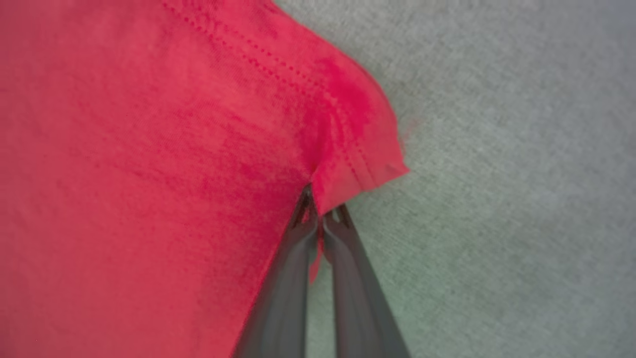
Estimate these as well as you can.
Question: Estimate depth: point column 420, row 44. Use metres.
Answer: about 0.077 metres

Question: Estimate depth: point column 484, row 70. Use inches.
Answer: about 3.0 inches

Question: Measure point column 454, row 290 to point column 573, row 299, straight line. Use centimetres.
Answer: about 5.9 centimetres

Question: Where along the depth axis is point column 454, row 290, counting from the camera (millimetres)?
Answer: about 98 millimetres

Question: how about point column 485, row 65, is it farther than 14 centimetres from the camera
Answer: nope

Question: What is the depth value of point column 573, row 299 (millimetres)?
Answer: about 101 millimetres

